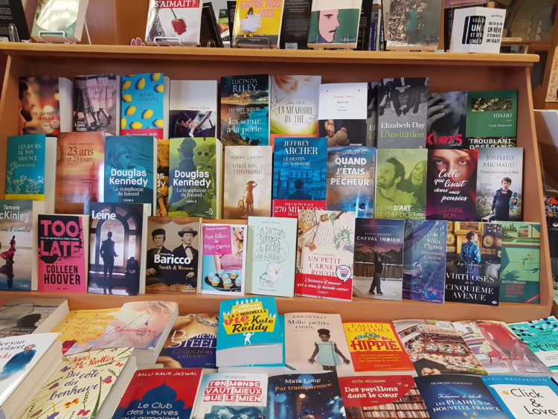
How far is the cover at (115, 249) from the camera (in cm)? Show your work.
Endpoints: (120, 203), (117, 294)
True size ≈ 23.9 cm
Size in the image = √((120 − 117)² + (294 − 203)²) = 91 px
Focal length ≈ 420 px
Distance = focal length × true size ÷ size in the image = 420 × 23.9 ÷ 91 = 110.3 cm
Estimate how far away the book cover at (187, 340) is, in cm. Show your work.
Endpoints: (156, 360), (215, 360)
True size ≈ 14.0 cm
Size in the image = 215 − 156 = 59 px
Distance = focal length × true size ÷ size in the image = 420 × 14.0 ÷ 59 = 99.7 cm
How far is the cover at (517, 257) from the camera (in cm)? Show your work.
Endpoints: (519, 221), (519, 303)
True size ≈ 21.9 cm
Size in the image = 303 − 221 = 82 px
Distance = focal length × true size ÷ size in the image = 420 × 21.9 ÷ 82 = 112.2 cm
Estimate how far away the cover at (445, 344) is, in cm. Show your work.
Endpoints: (393, 321), (486, 373)
True size ≈ 26.1 cm
Size in the image = √((486 − 393)² + (373 − 321)²) = 107 px
Distance = focal length × true size ÷ size in the image = 420 × 26.1 ÷ 107 = 102.4 cm
